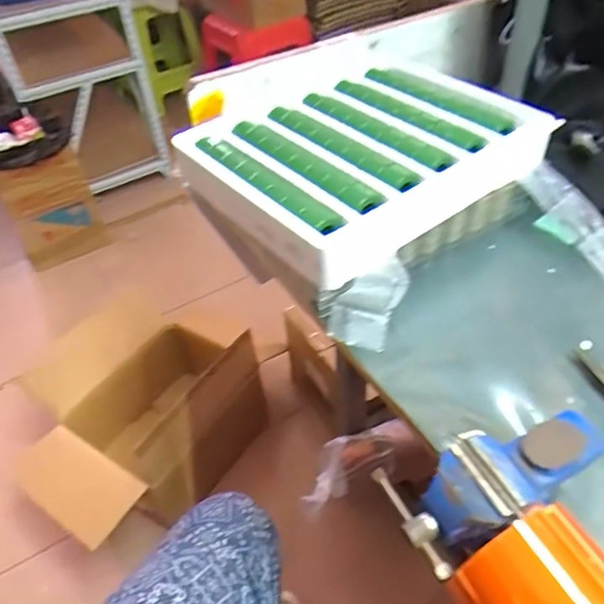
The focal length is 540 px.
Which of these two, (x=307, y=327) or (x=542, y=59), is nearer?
(x=542, y=59)

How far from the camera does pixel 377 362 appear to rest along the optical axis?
1.642 feet

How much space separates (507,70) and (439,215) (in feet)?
0.957

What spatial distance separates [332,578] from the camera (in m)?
1.017

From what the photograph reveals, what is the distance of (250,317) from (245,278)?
115mm

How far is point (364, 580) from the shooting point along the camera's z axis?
100.6cm

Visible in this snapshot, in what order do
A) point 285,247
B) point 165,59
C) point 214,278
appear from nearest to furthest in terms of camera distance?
point 285,247
point 214,278
point 165,59

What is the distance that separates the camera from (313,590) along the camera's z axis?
1014 mm

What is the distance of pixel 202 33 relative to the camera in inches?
69.00

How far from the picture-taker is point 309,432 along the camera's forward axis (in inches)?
48.34

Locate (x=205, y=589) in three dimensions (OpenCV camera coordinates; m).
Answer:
(-0.095, 0.282, 0.534)

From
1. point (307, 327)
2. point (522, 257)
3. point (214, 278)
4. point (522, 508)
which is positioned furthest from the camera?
point (214, 278)

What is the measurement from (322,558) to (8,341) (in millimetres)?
1021

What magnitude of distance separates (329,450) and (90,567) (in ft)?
1.915

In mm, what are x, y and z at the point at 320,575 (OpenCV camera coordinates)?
(34, 514, 1022)

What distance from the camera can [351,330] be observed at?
0.508 meters

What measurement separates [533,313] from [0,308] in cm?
145.8

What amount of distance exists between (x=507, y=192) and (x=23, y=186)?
4.442 ft

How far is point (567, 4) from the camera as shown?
59.8cm

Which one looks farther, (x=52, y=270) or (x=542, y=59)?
(x=52, y=270)

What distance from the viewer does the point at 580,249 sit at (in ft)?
1.732

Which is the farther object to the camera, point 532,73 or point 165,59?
point 165,59

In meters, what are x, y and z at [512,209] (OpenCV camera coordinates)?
(0.229, -0.101, 0.591)
